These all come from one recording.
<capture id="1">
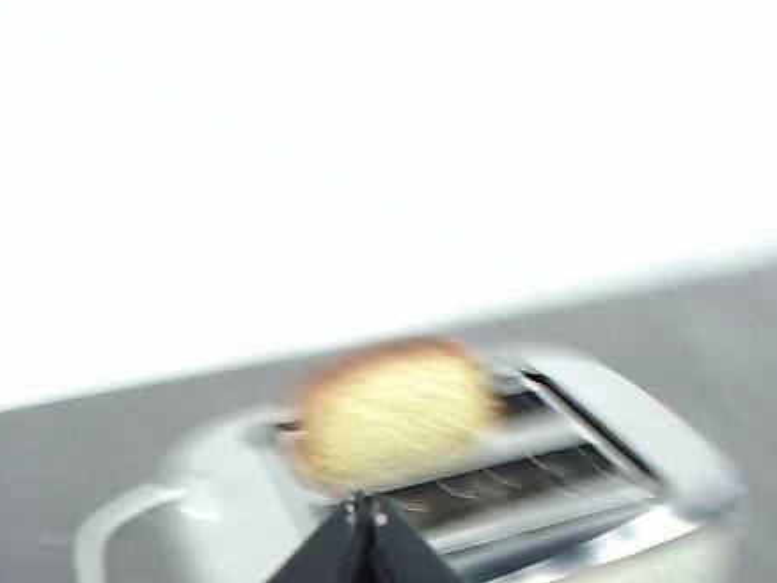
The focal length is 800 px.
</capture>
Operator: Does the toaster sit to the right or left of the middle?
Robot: right
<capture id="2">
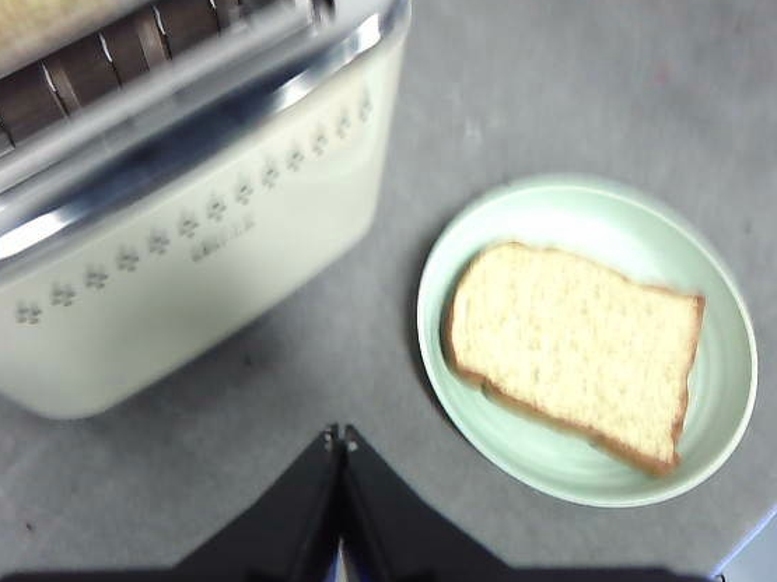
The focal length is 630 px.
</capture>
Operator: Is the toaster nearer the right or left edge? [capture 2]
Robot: left
